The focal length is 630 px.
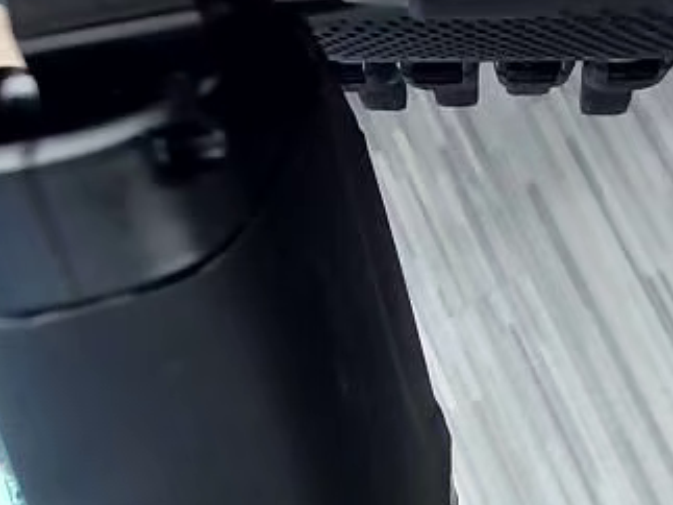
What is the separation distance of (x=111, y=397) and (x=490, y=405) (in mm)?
1314

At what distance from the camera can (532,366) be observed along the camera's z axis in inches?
44.71

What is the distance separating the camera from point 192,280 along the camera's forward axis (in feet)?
0.172

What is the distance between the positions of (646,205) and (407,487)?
0.876m

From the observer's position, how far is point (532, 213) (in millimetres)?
1031

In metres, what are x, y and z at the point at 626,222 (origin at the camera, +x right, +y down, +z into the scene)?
(0.422, -0.043, 0.864)

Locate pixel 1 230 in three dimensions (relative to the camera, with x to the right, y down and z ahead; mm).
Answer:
(-25, -2, 51)

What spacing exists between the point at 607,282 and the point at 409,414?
950 mm

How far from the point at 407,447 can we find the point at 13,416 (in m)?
0.037

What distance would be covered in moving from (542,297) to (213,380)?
1077 millimetres

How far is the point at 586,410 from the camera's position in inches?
40.81

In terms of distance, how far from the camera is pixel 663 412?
0.893 m

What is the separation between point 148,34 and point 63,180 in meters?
0.014

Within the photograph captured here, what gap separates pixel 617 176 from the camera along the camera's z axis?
2.806ft

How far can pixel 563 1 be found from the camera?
65 millimetres

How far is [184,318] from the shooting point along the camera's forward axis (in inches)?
2.09

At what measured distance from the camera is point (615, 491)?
1023 mm

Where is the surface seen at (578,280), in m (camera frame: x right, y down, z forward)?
(0.392, 0.047, 0.976)
